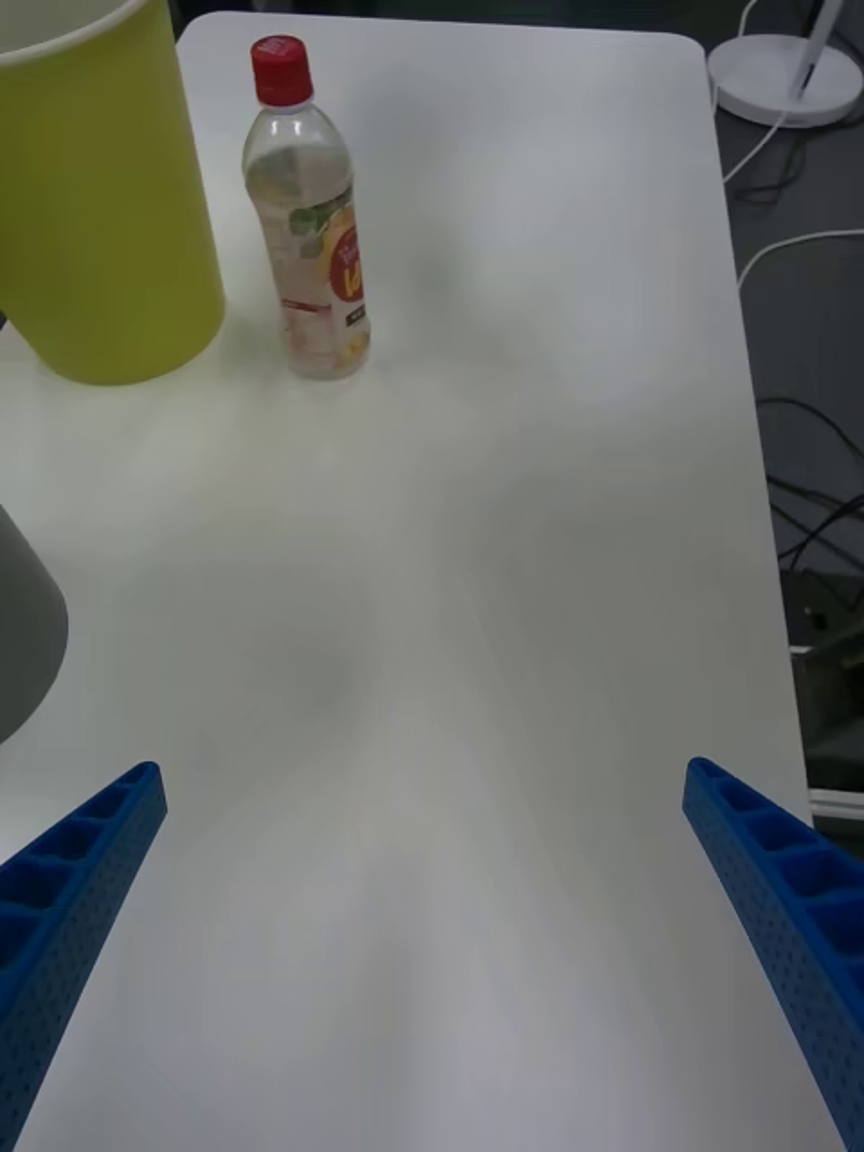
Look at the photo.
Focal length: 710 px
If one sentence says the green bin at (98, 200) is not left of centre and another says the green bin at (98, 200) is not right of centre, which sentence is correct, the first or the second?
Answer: the second
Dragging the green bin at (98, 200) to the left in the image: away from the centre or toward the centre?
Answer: away from the centre
